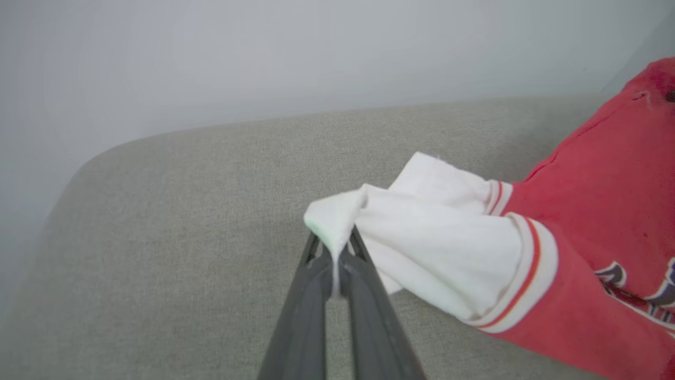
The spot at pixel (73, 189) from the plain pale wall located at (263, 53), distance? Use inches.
Best guess: 11.6 inches.
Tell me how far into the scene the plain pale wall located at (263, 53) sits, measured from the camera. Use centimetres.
Somewhere near 37.0 centimetres.
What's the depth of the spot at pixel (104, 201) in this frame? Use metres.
0.276 metres.
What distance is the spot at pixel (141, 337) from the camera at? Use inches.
It's about 7.4 inches away.
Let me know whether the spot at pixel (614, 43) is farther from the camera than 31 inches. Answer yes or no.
No.
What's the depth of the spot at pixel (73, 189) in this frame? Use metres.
That's 0.292 metres.
